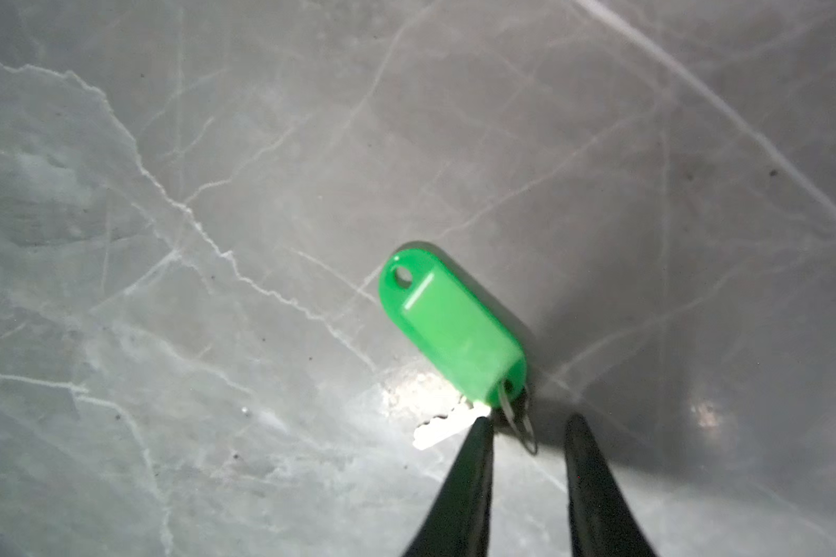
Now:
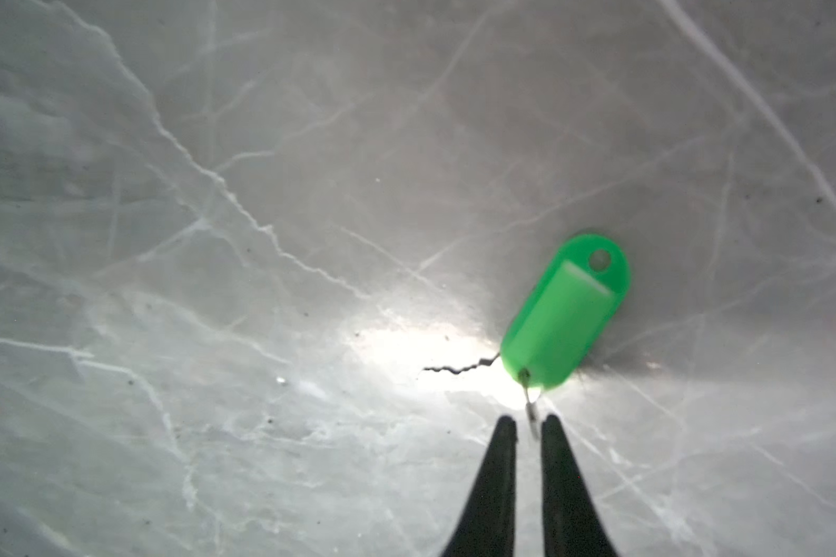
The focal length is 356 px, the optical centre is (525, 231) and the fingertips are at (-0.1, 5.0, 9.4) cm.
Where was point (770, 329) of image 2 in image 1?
[746, 331]
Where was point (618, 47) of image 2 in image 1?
[529, 39]
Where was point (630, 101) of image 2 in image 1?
[549, 90]
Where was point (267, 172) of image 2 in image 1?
[227, 199]
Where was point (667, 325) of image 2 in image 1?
[624, 332]
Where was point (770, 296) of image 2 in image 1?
[738, 291]
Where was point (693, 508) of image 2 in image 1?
out of view
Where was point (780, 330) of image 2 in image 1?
[759, 332]
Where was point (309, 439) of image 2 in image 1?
[272, 476]
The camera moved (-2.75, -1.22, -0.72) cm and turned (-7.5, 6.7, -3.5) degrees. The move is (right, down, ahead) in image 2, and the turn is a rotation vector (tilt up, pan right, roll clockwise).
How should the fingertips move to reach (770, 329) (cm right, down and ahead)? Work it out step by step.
Same point in image 1: (746, 331)
Lens distortion: small
Corrected for the turn = (746, 331) rotated by (7.5, -6.7, 3.5) degrees = (682, 289)
Disparity in x = 682 − 770 = -88 px
Pixels from centre = 682 − 525 = 157 px
Depth = (focal length × move right − pixels from centre × move ahead) / disparity = (356 × (-2.75) − 157 × (-0.72)) / (-88) = (-979 − (-113.04)) / (-88) = -865.96 / (-88) = 9.8 cm
Right of the camera ≈ 6.7 cm
Down from the camera ≈ 2.5 cm
From the fingertips = (right, down, depth) − fingertips = (6.7, 2.5, 9.8) − (-0.1, 5.0, 9.4) = (6.8, -2.5, 0.4) cm
Between the fingers? no
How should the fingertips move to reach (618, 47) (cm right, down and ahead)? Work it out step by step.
Same point in image 1: (529, 39)
Lens distortion: small
Corrected for the turn = (529, 39) rotated by (7.5, -6.7, 3.5) degrees = (500, -28)
Disparity in x = 500 − 618 = -118 px
Pixels from centre = 500 − 525 = -25 px
Depth = (focal length × move right − pixels from centre × move ahead) / disparity = (356 × (-2.75) − (-25) × (-0.72)) / (-118) = (-979 − 18) / (-118) = -997 / (-118) = 8.4 cm
Right of the camera ≈ 2.2 cm
Down from the camera ≈ -4.1 cm
From the fingertips = (right, down, depth) − fingertips = (2.2, -4.1, 8.4) − (-0.1, 5.0, 9.4) = (2.3, -9.1, -1.0) cm
Between the fingers? no
